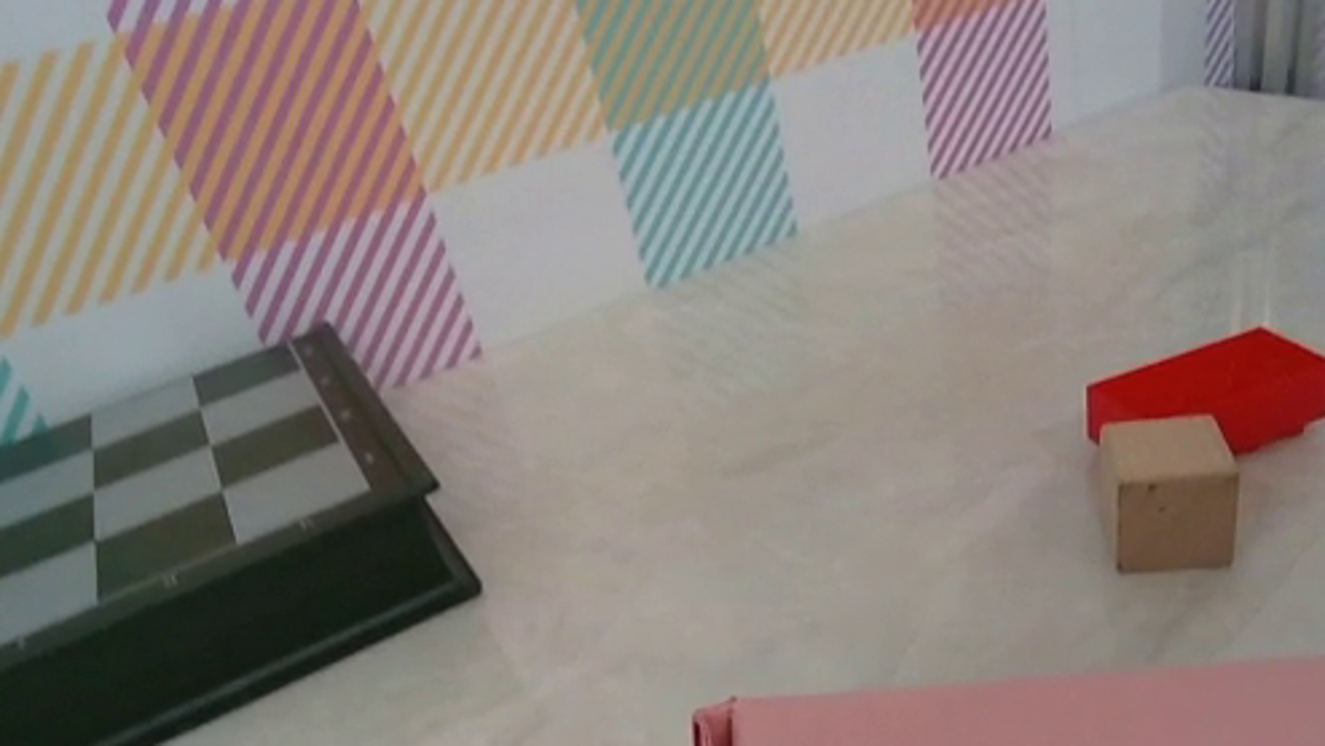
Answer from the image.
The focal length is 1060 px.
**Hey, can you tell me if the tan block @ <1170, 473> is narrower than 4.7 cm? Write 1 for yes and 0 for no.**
1

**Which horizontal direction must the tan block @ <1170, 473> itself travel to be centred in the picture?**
Left

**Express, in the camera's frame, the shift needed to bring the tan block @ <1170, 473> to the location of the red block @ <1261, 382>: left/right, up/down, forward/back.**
4.4 cm to the right, 2.8 cm up and 4.0 cm forward

